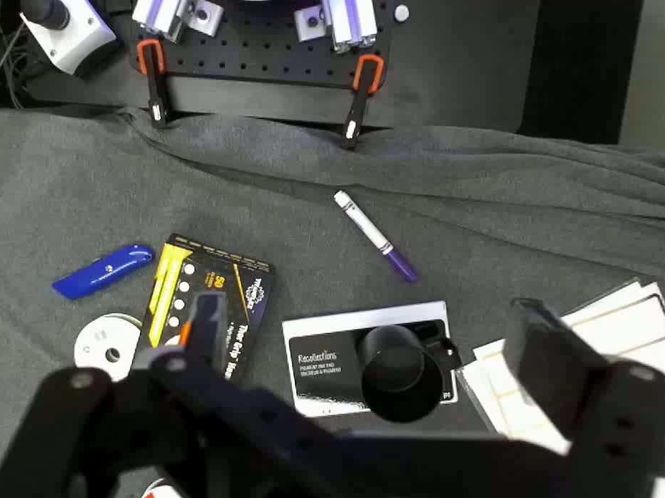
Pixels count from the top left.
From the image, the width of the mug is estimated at 9 cm.
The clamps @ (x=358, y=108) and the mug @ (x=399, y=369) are 30 cm apart.
